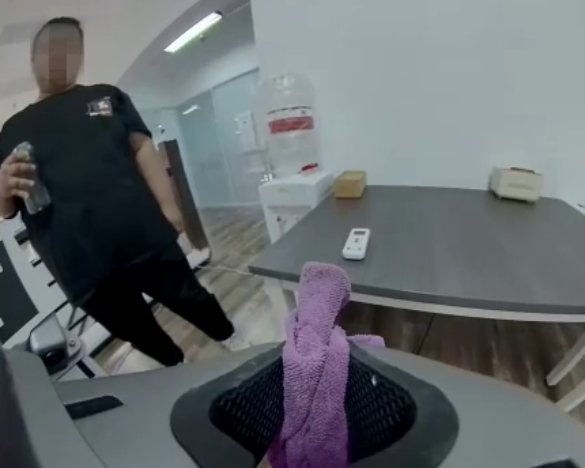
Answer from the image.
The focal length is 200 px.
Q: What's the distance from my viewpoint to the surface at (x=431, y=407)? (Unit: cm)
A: 4.1 cm
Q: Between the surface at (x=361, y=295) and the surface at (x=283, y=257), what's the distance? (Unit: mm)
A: 205 mm
